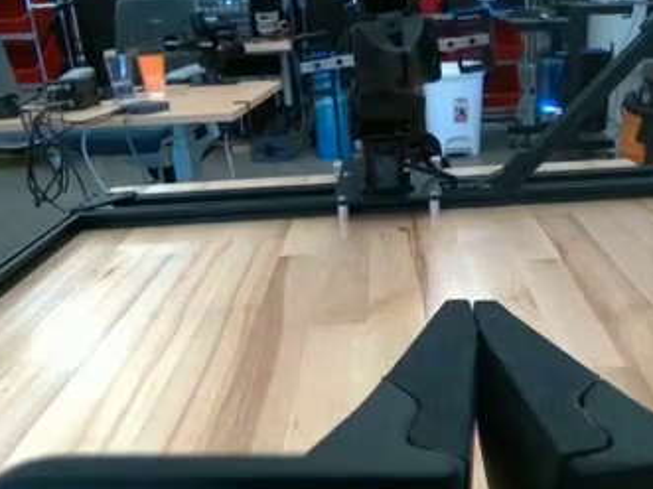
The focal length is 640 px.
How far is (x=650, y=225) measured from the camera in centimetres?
64.1

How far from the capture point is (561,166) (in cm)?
81.1

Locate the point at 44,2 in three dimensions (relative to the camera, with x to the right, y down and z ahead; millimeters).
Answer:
(-1923, -1674, 4645)

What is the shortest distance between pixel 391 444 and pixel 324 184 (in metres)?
0.762

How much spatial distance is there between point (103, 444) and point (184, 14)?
253.9 centimetres

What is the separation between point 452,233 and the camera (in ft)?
2.216

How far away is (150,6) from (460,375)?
2964 mm

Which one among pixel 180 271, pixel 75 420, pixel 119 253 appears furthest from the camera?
pixel 119 253

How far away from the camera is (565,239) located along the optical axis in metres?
0.629

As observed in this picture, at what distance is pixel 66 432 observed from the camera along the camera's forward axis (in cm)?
42.2

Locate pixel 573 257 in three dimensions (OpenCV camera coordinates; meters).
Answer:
(0.238, 0.013, 0.591)

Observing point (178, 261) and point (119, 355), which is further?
point (178, 261)

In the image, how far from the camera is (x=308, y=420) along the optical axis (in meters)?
0.404

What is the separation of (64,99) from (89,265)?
1.616 m

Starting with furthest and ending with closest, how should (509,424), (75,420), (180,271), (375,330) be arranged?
(180,271), (375,330), (75,420), (509,424)

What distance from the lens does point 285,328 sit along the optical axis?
0.521 metres

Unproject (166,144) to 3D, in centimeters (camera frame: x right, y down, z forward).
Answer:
(-55.9, -35.8, 237.3)

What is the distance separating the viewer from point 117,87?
2.275m

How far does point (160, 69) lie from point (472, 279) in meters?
2.009

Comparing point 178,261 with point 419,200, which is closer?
point 178,261

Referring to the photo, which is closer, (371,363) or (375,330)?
(371,363)

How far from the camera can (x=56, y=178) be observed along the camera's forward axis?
2027 mm

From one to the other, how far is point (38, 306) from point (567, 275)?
471mm
